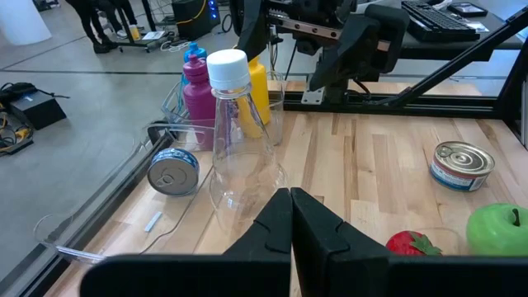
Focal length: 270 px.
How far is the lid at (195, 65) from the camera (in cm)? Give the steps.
Actual size ≈ 4.2 cm
Opposite edges: (195, 54), (195, 75)
Size in the image = 75 - 54 = 21 px
Depth = focal length * actual size / size in the image = 270 * 4.2 / 21 = 54.0 cm
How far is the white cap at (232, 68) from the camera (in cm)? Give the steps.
Actual size ≈ 3.0 cm
Opposite edges: (208, 73), (247, 66)
Size in the image = sqrt((247 - 208)^2 + (73 - 66)^2) = 40 px
Depth = focal length * actual size / size in the image = 270 * 3.0 / 40 = 20.2 cm
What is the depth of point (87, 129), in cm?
244.5
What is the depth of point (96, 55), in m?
4.168
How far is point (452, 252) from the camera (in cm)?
35.9
